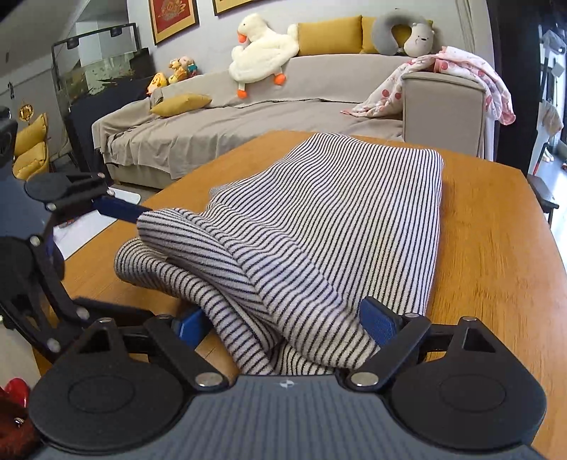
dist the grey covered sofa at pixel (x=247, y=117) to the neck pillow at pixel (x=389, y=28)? Around 32.6 inches.
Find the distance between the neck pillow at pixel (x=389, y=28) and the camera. Around 34.6 inches.
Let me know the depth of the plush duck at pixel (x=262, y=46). Around 50.8 inches.
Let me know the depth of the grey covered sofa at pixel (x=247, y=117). Around 41.8 inches.
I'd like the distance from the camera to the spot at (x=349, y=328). Around 4.5 inches.
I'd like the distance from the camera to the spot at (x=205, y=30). Around 59.6 inches.
